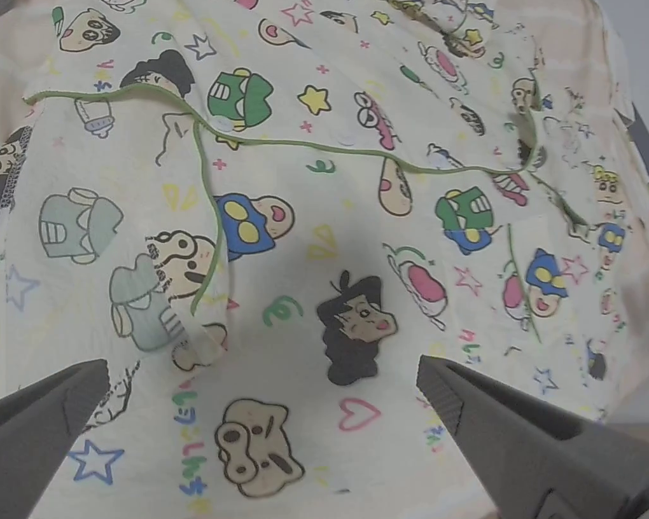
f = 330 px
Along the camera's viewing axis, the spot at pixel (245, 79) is 19.4 cm out.
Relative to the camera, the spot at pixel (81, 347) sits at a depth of 13.4 cm.
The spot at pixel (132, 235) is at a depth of 15.6 cm.
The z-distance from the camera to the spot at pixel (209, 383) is 15.7 cm.
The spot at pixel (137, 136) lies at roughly 16.3 cm from the camera.
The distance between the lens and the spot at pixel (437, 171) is 24.2 cm.
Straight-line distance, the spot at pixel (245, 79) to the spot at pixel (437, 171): 15.6 cm.
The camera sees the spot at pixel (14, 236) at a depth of 12.6 cm.
